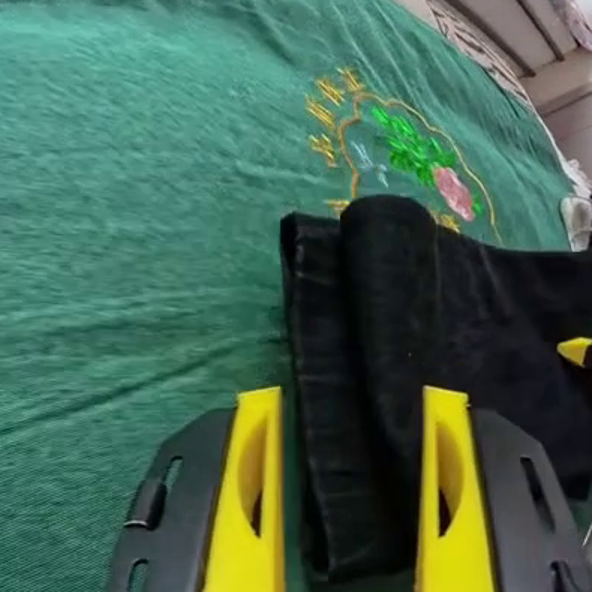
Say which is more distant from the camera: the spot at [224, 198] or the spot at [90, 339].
The spot at [224, 198].

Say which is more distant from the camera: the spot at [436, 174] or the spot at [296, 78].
The spot at [436, 174].

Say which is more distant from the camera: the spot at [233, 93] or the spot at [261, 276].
The spot at [233, 93].

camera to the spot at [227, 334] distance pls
24.1 cm.

